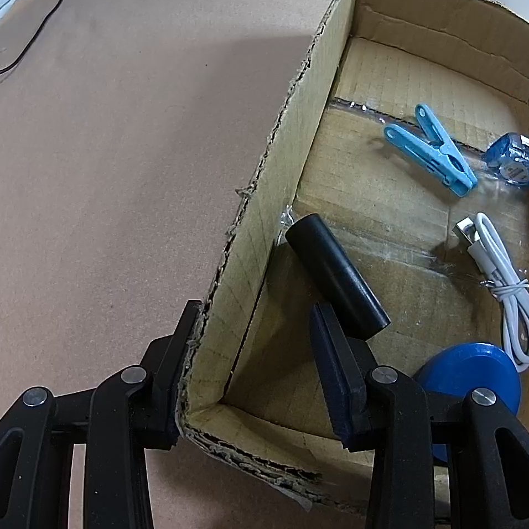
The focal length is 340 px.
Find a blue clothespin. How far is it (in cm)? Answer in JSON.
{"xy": [431, 150], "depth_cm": 15.4}
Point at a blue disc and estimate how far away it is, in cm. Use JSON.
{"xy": [469, 383], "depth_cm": 9.9}
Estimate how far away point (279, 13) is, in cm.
23.5
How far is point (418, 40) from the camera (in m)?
0.20
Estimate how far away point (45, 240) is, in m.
0.15
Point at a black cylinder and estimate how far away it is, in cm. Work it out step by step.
Location: (337, 275)
Edges: (299, 218), (373, 335)
Size in pixels = √((373 − 299)² + (335 − 218)²) = 138 px
Actual size ≈ 5.2 cm
Distance = focal length × actual size / size in pixels = 340 × 5.2 / 138 = 12.8 cm
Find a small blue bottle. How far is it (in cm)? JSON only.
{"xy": [515, 164], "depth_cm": 14.3}
